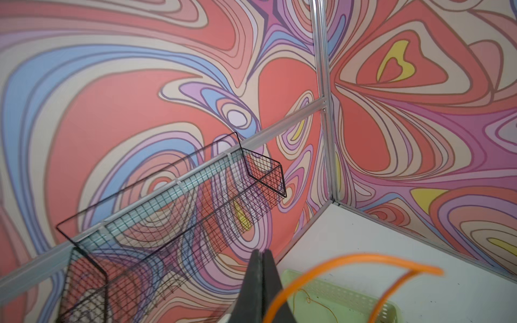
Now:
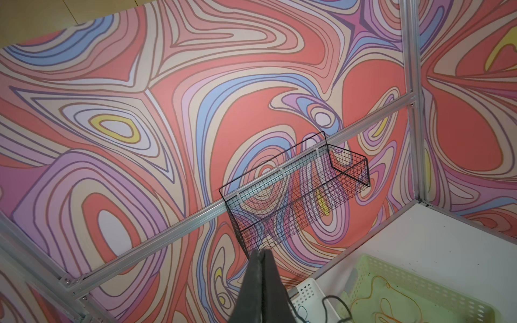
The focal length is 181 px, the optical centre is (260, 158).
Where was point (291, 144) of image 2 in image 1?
[196, 148]
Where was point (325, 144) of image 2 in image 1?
[240, 148]
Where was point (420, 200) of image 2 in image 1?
[333, 200]
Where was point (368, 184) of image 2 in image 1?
[285, 193]
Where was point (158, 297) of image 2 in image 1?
out of view
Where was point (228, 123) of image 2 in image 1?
[82, 114]
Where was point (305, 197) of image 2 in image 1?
[221, 211]
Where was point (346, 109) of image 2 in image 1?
[262, 108]
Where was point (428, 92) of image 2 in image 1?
[336, 98]
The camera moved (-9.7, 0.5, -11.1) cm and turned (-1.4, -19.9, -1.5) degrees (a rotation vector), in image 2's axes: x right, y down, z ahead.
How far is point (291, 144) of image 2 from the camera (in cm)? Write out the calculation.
In image 1: (196, 148)
Lens distortion: small
With the camera's turn undone = (196, 148) rotated by (1.4, 19.9, 1.5) degrees = (262, 143)
Parallax in x = 262 - 291 = -29 px
Pixels from centre = 262 - 260 = 2 px
Depth = (focal length · move right - pixels from centre · move ahead) / parallax = (181 · (-9.7) - 2 · (-11.1)) / (-29) = (-1755.7 - (-22.2)) / (-29) = -1733.5 / (-29) = 59.8 cm
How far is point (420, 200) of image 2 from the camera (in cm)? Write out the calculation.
In image 1: (333, 200)
Lens distortion: small
With the camera's turn undone = (333, 200) rotated by (1.4, 19.9, 1.5) degrees = (420, 208)
Parallax in y = 208 - 200 = 8 px, too small to triangulate
Depth ≈ 83.4 cm
